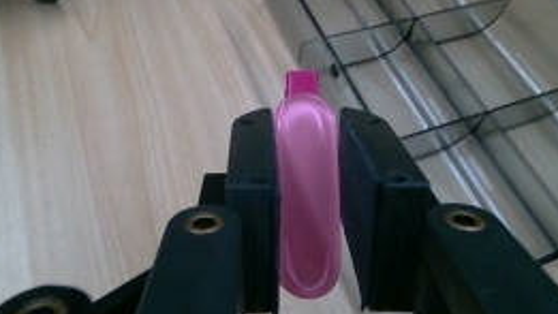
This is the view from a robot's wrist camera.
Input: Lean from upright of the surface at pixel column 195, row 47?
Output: roughly 90°
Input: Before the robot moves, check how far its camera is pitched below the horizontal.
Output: roughly 60°
